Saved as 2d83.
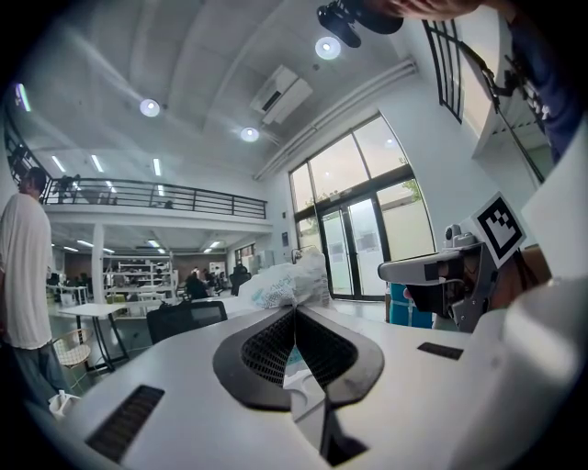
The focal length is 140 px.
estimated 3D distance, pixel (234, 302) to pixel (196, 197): 12.3 feet
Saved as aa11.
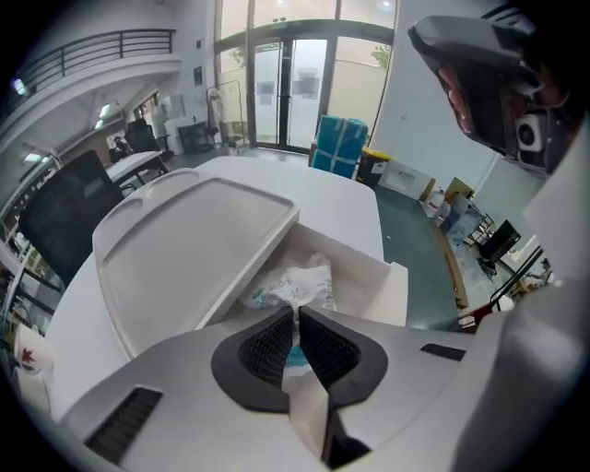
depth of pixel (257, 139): 9.3 feet
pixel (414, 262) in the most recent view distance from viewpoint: 4.0 feet
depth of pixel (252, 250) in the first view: 20.7 feet
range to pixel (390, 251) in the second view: 4.2 feet
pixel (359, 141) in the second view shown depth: 4.3 feet
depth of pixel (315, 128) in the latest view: 7.5 feet
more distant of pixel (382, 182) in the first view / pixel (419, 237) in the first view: Pixel (382, 182) in the first view
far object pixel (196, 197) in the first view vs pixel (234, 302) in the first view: Pixel (196, 197) in the first view
